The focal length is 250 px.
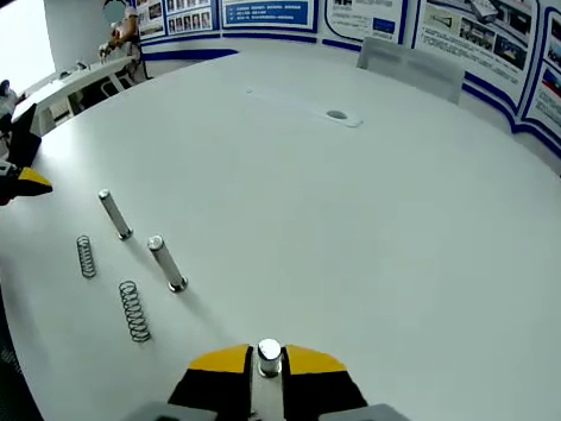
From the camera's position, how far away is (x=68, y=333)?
0.458 feet

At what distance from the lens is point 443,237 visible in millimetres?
238

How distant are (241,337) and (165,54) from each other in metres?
4.06

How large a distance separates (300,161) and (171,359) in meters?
0.27

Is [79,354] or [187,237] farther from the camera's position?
[187,237]

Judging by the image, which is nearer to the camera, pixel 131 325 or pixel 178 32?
pixel 131 325

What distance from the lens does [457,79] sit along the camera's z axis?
0.65 meters

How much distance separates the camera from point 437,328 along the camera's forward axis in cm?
16.4

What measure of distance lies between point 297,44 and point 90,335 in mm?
2494

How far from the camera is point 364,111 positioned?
478 millimetres

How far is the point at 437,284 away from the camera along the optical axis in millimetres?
195

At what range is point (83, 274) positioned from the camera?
18.1 cm

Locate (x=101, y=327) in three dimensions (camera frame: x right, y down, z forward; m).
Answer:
(-0.147, 0.094, 0.151)

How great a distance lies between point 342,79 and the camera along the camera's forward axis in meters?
0.68

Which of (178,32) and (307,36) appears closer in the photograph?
(307,36)

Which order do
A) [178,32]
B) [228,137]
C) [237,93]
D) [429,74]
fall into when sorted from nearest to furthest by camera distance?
[228,137] < [237,93] < [429,74] < [178,32]

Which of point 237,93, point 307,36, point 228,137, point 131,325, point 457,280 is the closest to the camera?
point 131,325

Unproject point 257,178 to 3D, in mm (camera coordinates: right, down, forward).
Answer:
(-27, -37, 291)

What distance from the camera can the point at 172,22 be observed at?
2.50m

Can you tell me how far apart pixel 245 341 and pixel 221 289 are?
4.8 centimetres

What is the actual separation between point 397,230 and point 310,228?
0.307 ft

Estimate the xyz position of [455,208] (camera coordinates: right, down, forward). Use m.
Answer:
(0.233, -0.007, 0.274)

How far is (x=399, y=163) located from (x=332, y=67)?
65.3 centimetres
